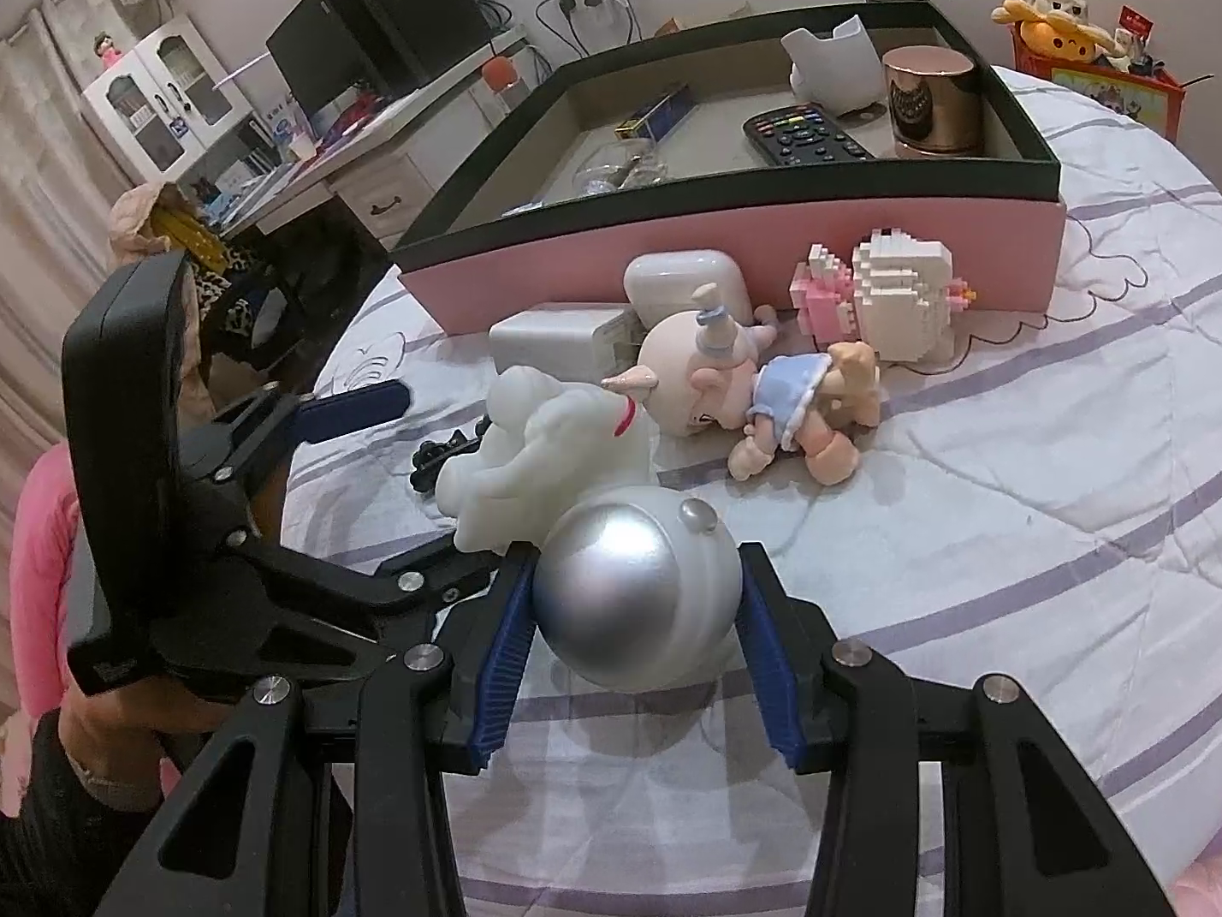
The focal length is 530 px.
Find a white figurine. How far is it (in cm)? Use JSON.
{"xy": [559, 443], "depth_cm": 10.7}
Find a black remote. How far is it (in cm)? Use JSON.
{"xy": [797, 133], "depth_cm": 22.4}
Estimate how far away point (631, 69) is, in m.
0.322
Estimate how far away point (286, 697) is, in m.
0.060
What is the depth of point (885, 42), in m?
0.246
